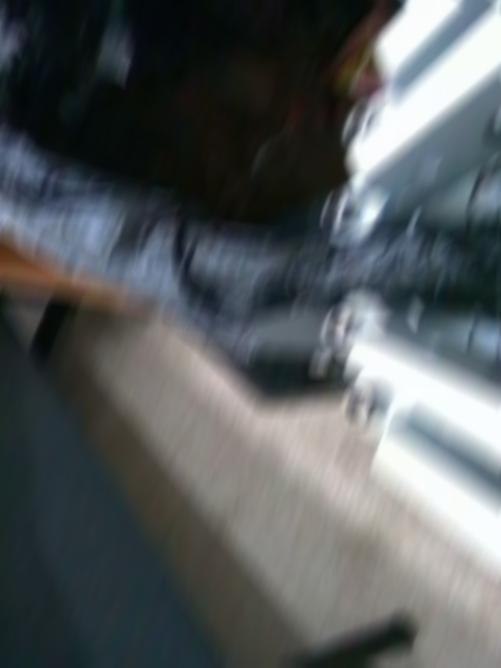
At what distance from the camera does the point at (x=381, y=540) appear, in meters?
about 0.473 m
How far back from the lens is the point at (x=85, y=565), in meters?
about 0.371 m
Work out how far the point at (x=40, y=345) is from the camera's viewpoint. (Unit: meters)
about 1.168 m
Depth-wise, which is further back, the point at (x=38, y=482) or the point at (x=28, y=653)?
the point at (x=38, y=482)
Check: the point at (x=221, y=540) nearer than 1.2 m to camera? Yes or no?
yes
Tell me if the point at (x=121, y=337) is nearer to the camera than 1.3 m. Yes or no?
yes
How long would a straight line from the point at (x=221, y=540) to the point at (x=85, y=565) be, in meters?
about 0.296 m
